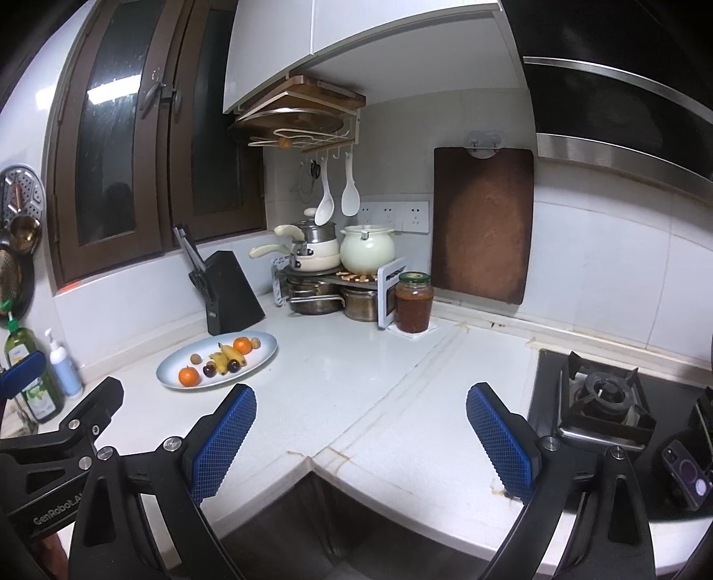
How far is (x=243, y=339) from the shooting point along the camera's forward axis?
62.0 centimetres

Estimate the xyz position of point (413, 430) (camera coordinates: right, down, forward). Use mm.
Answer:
(84, 195, 398)

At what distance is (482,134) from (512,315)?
48.8cm

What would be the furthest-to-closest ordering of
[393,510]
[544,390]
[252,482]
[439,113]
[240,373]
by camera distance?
[439,113]
[240,373]
[544,390]
[252,482]
[393,510]

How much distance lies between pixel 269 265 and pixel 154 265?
40.9 centimetres

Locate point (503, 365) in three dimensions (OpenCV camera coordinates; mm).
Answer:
(318, 130, 544)

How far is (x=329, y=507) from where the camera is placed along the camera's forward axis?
15.64 inches

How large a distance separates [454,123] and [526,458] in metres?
0.78

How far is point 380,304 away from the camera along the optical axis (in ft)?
2.26

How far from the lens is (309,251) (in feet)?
2.61

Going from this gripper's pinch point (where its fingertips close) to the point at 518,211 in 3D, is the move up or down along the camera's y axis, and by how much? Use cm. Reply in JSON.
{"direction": "up", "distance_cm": 26.4}

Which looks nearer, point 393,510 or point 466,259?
point 393,510

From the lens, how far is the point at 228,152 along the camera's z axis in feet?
2.42

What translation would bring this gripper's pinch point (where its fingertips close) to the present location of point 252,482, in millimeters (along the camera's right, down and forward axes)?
(-149, 205, 172)

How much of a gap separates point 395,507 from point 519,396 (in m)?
0.32

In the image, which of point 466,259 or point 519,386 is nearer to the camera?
point 519,386

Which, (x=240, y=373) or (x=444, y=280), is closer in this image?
(x=240, y=373)

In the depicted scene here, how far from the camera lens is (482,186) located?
0.59 m

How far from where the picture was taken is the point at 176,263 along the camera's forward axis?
64.4cm

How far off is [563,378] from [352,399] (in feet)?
1.37

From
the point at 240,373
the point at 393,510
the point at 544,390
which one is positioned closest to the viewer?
the point at 393,510

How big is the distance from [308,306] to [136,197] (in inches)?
24.62

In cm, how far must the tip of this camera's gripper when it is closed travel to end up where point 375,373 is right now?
44.0

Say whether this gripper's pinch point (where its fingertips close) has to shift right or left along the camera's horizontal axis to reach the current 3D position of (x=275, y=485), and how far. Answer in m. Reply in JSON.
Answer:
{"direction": "left", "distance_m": 0.118}

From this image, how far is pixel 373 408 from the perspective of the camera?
455 millimetres

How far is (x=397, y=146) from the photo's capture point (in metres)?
0.71

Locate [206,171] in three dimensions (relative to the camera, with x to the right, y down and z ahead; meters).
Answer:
(-0.491, -0.429, 0.701)
